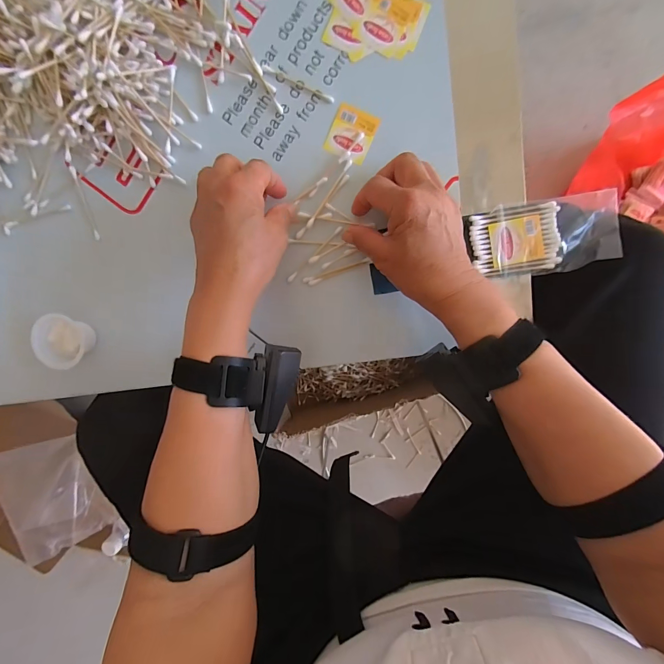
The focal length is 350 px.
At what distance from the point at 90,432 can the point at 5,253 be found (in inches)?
7.99

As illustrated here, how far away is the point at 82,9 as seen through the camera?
0.288 metres

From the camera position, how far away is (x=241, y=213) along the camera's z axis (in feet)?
0.813

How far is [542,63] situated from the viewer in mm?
699

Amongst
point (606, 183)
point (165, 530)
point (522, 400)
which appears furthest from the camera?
point (606, 183)

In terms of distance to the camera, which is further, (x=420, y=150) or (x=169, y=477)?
(x=420, y=150)

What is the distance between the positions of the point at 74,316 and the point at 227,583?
306mm

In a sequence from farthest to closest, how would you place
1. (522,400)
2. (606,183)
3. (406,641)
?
(606,183) → (522,400) → (406,641)

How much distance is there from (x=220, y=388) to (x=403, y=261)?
162mm

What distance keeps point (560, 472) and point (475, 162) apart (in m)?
0.260

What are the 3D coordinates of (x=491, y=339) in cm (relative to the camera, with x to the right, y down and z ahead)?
(11.2, 0.6, 24.3)

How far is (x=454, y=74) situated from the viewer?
0.306 meters

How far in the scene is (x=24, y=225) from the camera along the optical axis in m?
0.350

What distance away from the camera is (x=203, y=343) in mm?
243

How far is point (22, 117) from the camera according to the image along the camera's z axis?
33.6cm

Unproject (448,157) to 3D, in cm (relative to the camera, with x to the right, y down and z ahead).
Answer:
(10.5, -15.8, 31.4)

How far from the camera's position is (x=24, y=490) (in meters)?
0.757

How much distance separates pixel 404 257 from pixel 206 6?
0.287 m

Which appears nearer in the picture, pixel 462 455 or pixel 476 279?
pixel 476 279

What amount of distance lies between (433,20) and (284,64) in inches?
5.30

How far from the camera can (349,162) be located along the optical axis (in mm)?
320

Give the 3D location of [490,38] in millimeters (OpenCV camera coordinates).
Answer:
(136, -252, 298)

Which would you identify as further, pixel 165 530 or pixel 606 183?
pixel 606 183
